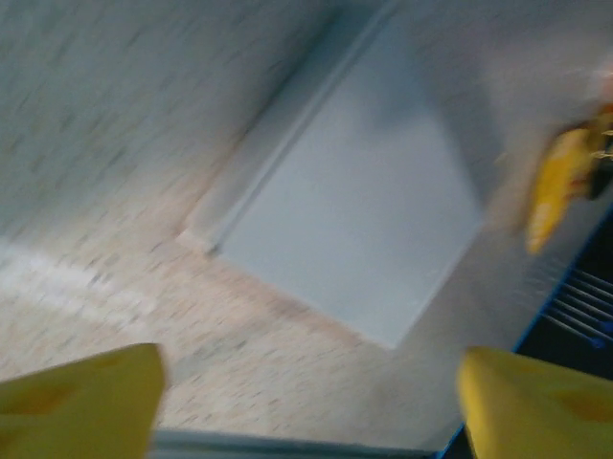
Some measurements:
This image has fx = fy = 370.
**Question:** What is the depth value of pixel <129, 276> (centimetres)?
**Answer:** 16.6 cm

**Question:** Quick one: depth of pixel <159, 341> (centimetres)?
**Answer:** 19.0 cm

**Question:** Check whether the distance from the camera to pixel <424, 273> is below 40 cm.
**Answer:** yes

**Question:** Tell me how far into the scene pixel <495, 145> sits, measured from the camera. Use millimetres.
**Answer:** 324 mm

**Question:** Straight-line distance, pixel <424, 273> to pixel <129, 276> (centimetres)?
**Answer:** 19.7 cm

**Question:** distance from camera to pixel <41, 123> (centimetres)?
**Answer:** 12.5 cm

